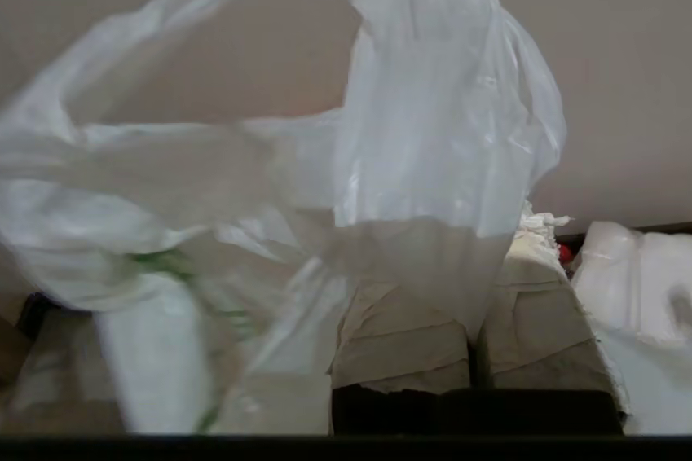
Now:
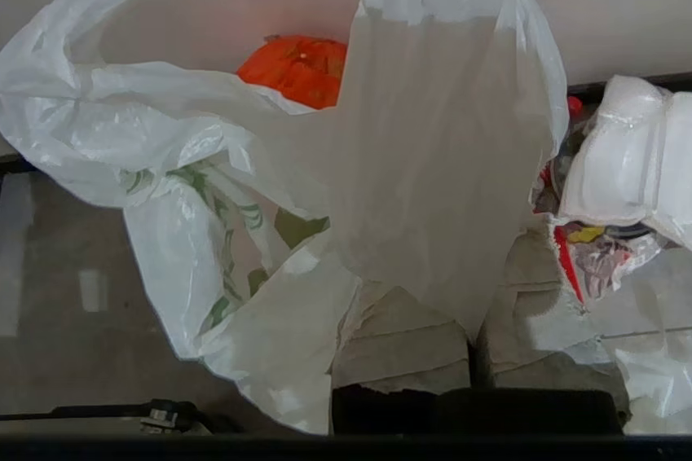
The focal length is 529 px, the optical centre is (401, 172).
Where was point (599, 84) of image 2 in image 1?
[583, 232]
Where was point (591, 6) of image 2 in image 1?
[565, 161]
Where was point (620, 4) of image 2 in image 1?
[589, 160]
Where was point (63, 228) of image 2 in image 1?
[93, 358]
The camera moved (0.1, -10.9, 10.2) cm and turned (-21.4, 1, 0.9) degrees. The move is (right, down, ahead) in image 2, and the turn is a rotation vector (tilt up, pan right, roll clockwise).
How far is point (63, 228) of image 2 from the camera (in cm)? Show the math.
In image 1: (93, 358)
Lens distortion: small
With the camera's turn undone = (93, 358) rotated by (21.4, -1, -0.9) degrees = (100, 159)
Parallax in y = 159 - 228 = -69 px
Pixels from centre = 159 - 172 = -13 px
Depth = (focal length · move down - pixels from centre · move ahead) / parallax = (529 · (-10.9) - (-13) · 10.2) / (-69) = (-5766.1 - (-132.6)) / (-69) = -5633.5 / (-69) = 81.6 cm
